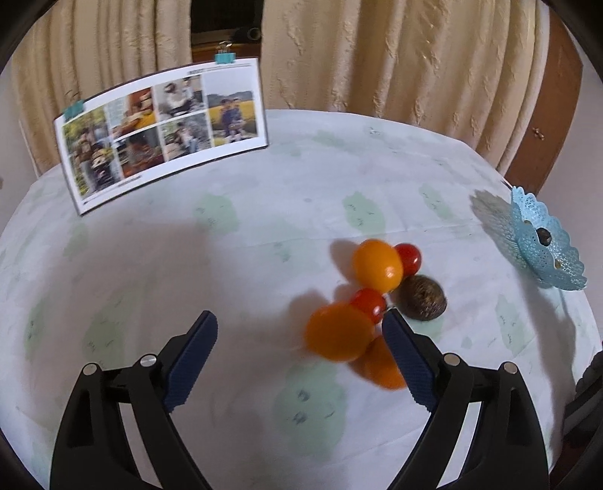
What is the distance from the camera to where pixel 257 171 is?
27.3 cm

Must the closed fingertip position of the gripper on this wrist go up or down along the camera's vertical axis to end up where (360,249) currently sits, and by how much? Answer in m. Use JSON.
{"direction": "up", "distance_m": 0.034}

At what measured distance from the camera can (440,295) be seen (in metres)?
0.153

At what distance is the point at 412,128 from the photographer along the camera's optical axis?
43.2 cm

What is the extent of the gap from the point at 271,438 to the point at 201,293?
4.49 inches

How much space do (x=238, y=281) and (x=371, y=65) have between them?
0.670 meters

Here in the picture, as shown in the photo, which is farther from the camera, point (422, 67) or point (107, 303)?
point (422, 67)

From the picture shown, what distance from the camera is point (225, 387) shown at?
121 millimetres

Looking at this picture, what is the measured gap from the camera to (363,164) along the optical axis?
307 millimetres

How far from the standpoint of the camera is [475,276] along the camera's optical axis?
19.4 cm

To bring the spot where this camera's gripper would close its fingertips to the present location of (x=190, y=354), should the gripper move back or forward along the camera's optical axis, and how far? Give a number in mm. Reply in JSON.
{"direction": "back", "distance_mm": 53}

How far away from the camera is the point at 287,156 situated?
0.302 meters

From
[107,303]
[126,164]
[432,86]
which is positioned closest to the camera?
[107,303]

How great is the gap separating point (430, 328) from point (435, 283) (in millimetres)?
37

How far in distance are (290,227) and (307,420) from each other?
0.161 m

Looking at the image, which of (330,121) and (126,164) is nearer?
(126,164)

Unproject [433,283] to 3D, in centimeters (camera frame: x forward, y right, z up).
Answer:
(16.0, 10.7, -2.7)

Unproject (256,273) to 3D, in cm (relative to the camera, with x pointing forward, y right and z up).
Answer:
(17.8, -3.4, -1.9)

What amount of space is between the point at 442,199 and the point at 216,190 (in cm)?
29.7

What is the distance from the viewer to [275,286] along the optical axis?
0.567ft

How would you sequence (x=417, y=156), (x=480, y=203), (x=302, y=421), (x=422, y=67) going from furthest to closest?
(x=422, y=67) > (x=417, y=156) > (x=480, y=203) > (x=302, y=421)

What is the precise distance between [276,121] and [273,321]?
340 millimetres

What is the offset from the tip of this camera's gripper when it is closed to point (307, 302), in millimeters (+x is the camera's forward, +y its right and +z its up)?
(36, 6, -4)

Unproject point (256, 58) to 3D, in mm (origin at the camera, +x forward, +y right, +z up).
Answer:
(238, -59, 263)

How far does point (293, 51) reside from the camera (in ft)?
1.459

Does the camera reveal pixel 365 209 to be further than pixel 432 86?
No

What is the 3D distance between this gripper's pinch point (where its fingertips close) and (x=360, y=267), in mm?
62
